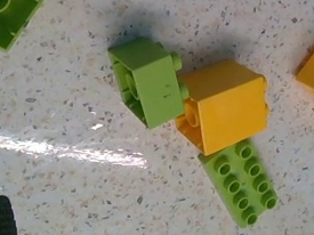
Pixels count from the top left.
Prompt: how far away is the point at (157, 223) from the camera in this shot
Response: approx. 10.7 inches

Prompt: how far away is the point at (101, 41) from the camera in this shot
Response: approx. 8.3 inches

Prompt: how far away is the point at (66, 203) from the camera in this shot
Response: approx. 9.5 inches

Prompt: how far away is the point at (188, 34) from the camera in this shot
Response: approx. 9.0 inches

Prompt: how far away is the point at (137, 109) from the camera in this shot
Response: approx. 8.5 inches

